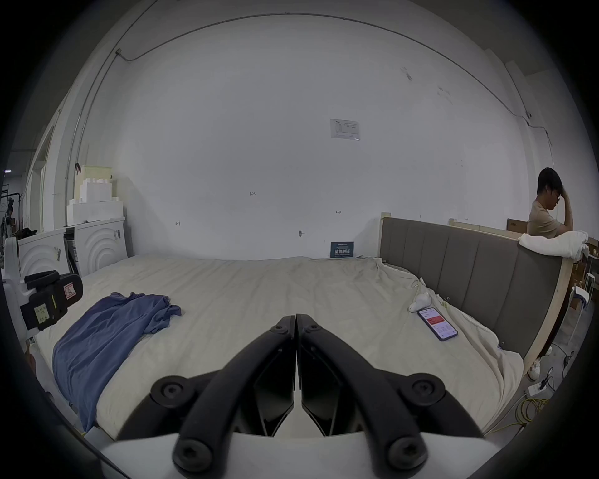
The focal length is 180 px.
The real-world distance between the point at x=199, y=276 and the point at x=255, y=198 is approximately 25.4 inches.
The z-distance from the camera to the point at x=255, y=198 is 47.2 inches.
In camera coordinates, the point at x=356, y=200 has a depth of 48.3 inches.
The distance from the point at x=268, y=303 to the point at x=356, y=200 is 37.5 inches.
